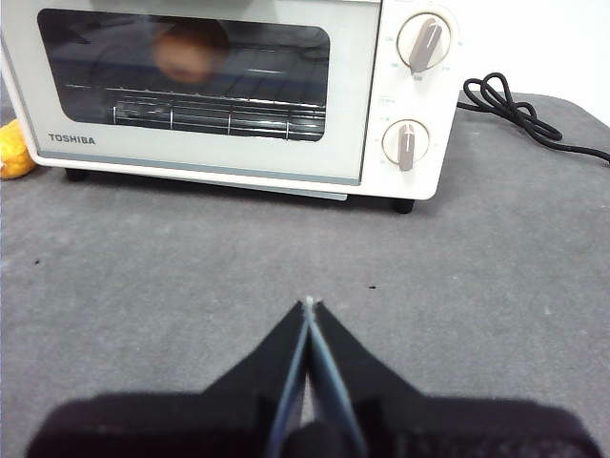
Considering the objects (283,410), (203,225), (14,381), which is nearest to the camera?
(283,410)

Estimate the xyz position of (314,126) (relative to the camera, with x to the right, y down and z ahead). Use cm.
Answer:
(0.1, -8.1, 34.5)

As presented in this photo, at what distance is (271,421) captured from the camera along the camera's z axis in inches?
2.69

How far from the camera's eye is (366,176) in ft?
1.186

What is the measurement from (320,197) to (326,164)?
3.6 centimetres

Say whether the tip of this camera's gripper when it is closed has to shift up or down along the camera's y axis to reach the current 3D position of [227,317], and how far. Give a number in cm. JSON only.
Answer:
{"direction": "down", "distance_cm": 3.3}

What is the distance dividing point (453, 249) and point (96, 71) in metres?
0.320

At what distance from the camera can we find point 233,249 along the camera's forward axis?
0.342 metres

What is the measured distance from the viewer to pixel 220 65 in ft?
1.075

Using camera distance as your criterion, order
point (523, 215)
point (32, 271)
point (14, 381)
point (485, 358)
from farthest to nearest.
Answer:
point (523, 215), point (32, 271), point (485, 358), point (14, 381)

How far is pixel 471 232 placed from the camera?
38.1cm

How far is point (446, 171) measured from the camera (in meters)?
0.480

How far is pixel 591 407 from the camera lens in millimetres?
242

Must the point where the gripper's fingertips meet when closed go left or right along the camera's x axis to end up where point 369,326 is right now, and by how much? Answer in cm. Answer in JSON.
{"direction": "right", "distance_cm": 3.7}

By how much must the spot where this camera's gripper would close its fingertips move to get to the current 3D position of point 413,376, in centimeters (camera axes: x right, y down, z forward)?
(5.9, 6.1, 11.9)

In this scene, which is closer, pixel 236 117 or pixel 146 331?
pixel 146 331

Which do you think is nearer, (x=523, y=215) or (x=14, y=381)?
(x=14, y=381)

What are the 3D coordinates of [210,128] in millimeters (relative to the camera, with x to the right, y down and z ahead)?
(-85, -82, 356)

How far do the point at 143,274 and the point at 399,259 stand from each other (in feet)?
0.640

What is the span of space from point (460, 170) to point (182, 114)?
30.5 centimetres

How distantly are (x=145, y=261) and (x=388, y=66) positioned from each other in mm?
229

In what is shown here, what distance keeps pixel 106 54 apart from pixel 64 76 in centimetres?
4.3

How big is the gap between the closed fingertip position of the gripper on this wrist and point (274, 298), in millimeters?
169

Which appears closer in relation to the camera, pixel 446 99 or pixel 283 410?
pixel 283 410

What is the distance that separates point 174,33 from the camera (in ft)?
1.040

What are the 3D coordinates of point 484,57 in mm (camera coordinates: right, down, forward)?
(286, -282, 718)

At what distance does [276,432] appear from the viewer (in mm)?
76
